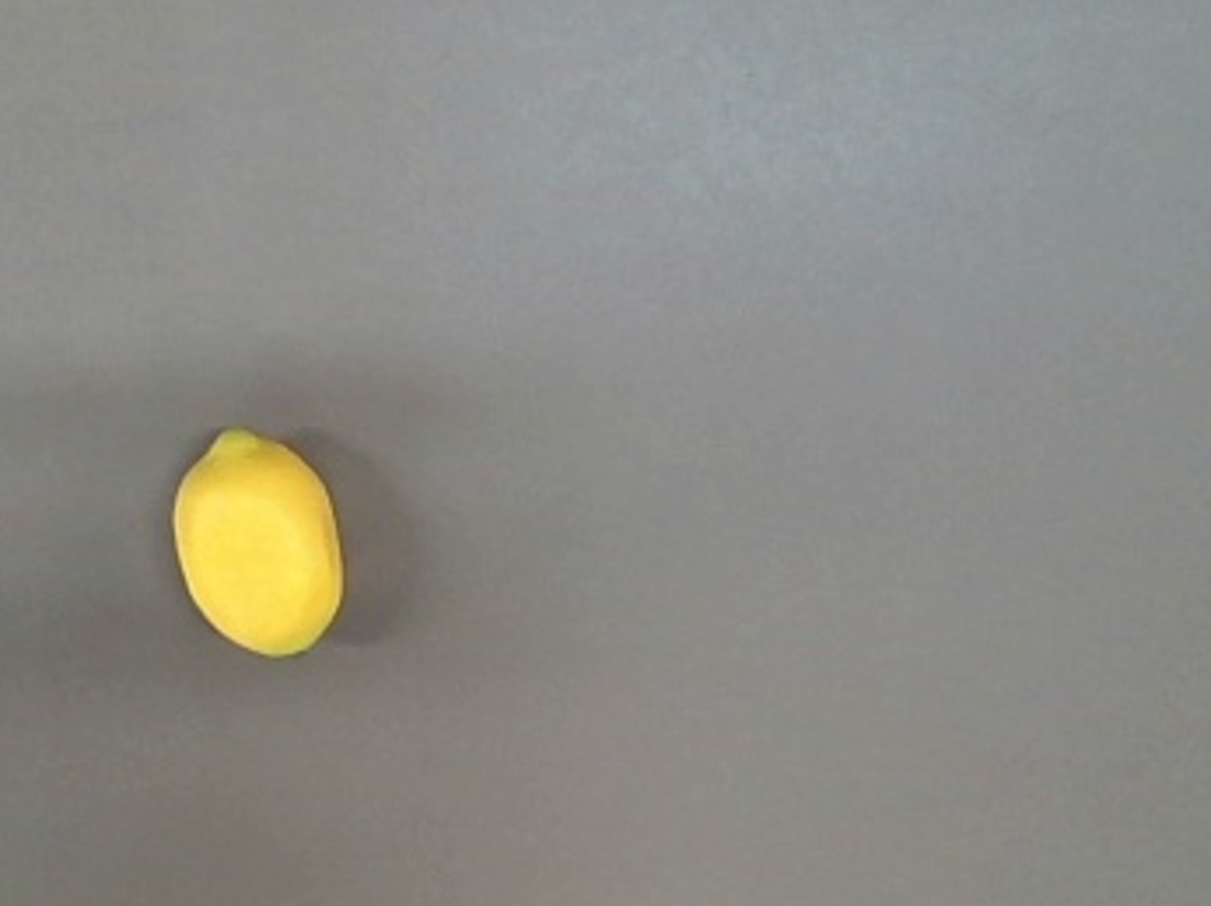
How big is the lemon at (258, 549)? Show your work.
Physical span ≈ 8.9 cm
Edge pixels: (235, 433), (280, 656)
Apparent span = √((280 - 235)² + (656 - 433)²) = 227 px
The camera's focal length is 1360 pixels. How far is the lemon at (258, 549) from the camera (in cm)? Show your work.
Depth = focal length × physical span / apparent span = 1360 × 8.9 / 227 = 53.3 cm
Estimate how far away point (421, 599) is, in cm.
57.3
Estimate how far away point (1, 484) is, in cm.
56.9
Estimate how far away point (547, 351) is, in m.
0.547
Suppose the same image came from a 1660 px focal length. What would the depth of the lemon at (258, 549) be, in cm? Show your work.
Depth = focal length × physical span / apparent span = 1660 × 8.9 / 227 = 65.1 cm
